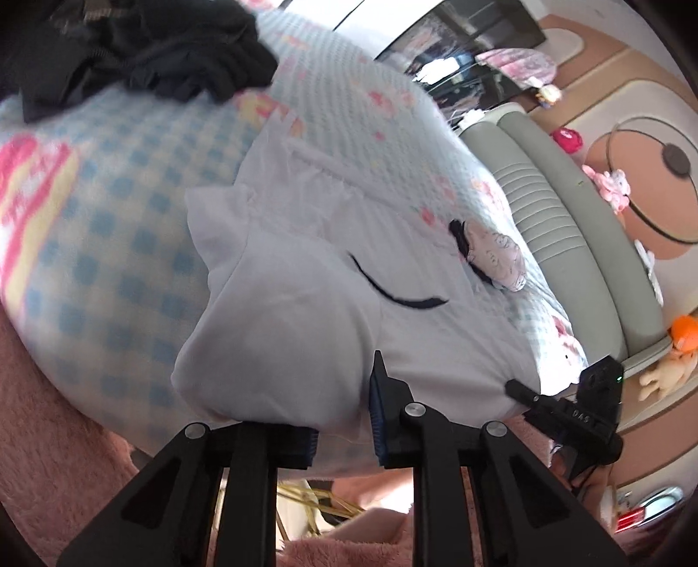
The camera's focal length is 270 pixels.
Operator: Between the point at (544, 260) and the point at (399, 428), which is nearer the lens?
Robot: The point at (399, 428).
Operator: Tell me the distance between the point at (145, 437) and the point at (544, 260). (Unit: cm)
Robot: 113.3 centimetres.
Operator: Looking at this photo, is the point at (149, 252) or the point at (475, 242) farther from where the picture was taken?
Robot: The point at (475, 242).
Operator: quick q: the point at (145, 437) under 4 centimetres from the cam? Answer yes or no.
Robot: No.
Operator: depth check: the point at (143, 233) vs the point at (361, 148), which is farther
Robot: The point at (361, 148).
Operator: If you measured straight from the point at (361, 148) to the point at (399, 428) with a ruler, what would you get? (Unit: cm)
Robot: 45.7 centimetres.
